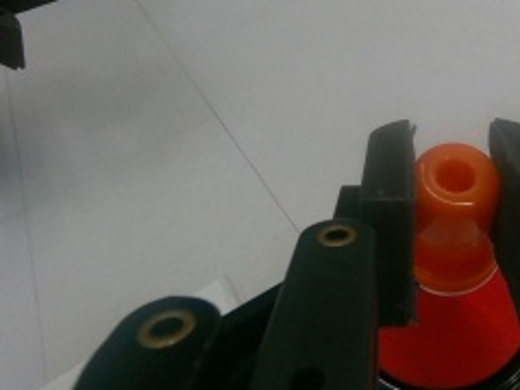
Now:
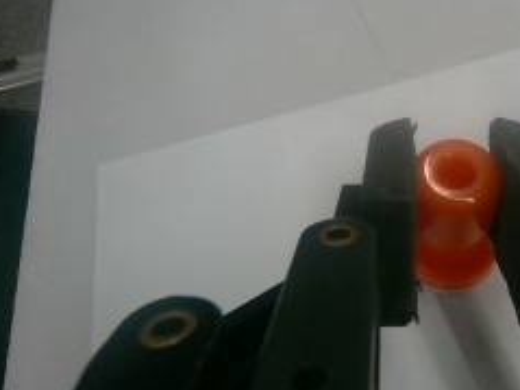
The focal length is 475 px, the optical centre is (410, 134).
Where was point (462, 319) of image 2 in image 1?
moved
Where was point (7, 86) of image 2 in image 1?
out of view
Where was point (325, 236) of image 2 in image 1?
on the gripper
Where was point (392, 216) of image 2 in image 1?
on the gripper
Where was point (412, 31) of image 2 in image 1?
[81, 309]
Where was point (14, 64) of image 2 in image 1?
out of view
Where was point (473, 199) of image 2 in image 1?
moved
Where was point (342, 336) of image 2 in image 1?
on the gripper
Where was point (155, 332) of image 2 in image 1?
on the gripper
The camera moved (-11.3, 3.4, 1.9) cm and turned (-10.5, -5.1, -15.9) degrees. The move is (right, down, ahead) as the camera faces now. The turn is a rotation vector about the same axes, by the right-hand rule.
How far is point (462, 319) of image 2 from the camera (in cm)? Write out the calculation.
Same point in image 1: it moved, so can't triangulate
Estimated depth ≈ 10.7 cm
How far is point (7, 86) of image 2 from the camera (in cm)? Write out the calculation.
Same point in image 1: out of view, so can't triangulate
Estimated depth ≈ 110.9 cm
